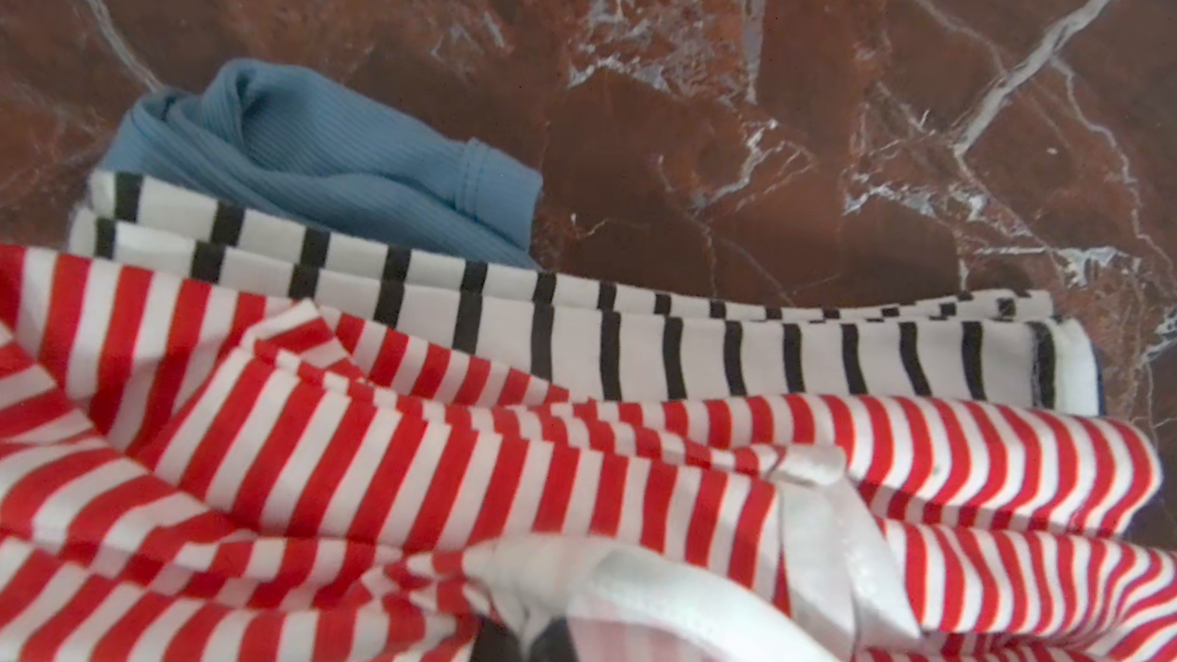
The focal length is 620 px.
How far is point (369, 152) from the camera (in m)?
0.16
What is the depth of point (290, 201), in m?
0.16
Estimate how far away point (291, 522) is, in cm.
12.6
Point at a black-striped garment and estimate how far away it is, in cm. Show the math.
Position in the image: (597, 322)
Edge pixels: (66, 246), (1098, 382)
Size in pixels = √((1098 - 66)² + (382 - 246)²) = 1041 px
Actual size ≈ 27.0 cm
Distance from the camera = focal length · actual size / size in pixels = 620 · 27.0 / 1041 = 16.1 cm
